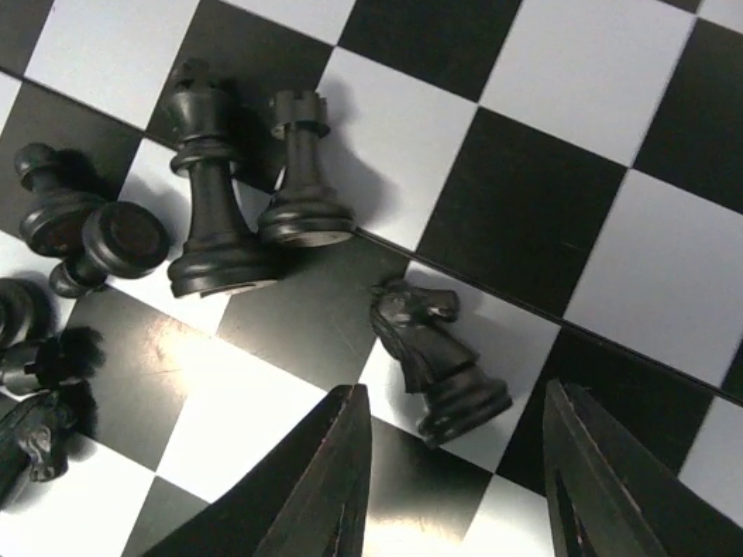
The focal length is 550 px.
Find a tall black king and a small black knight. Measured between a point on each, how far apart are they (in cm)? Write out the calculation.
Tall black king: pixel (210, 212), depth ~ 10.0 cm
Small black knight: pixel (429, 360), depth ~ 9.7 cm
Offset across the image ~ 4.8 cm
Depth offset = 10.0 - 9.7 = 0.3 cm
Distance = sqrt(offset across the image**2 + depth offset**2) = sqrt(4.8**2 + 0.3**2) = 4.8 cm
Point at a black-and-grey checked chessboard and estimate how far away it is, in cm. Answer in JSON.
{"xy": [520, 64], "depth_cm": 10.7}
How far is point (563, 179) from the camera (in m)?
0.106
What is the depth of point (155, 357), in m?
0.114
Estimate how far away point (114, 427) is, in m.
0.115
